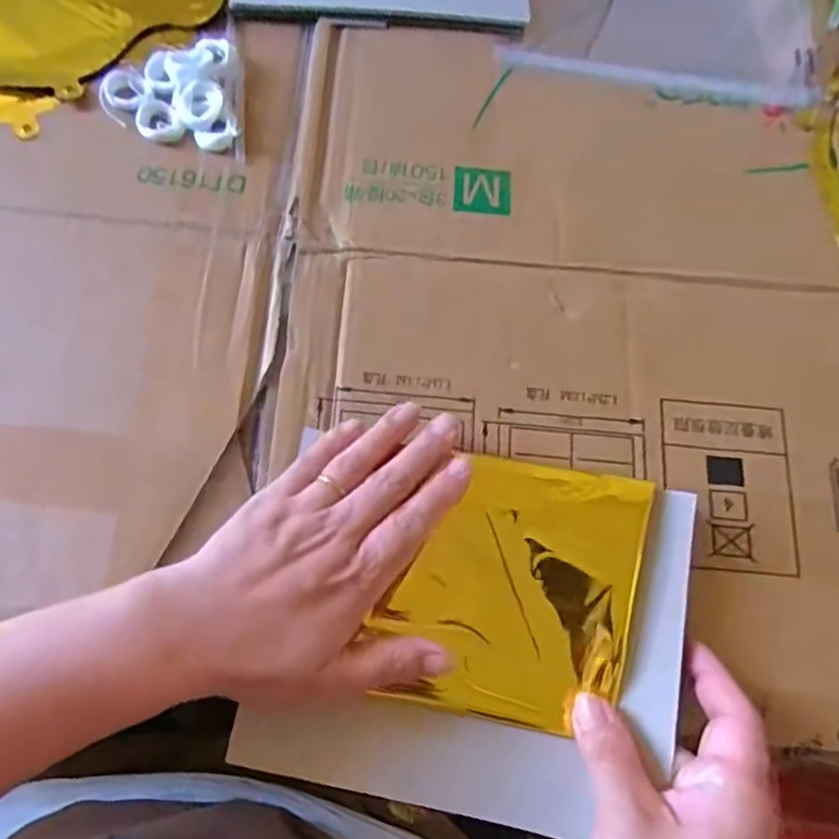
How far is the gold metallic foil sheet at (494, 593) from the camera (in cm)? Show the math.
Edges: (524, 462), (482, 716)
Real span ≈ 12.1 cm
Span in pixels = sqrt((524 - 482)^2 + (716 - 462)^2) = 257 px
Focal length ≈ 640 px
Depth = focal length * real span / span in pixels = 640 * 12.1 / 257 = 30.1 cm
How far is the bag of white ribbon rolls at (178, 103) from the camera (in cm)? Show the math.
Edges: (97, 96), (242, 96)
Real span ≈ 8.7 cm
Span in pixels = 242 - 97 = 145 px
Depth = focal length * real span / span in pixels = 640 * 8.7 / 145 = 38.4 cm
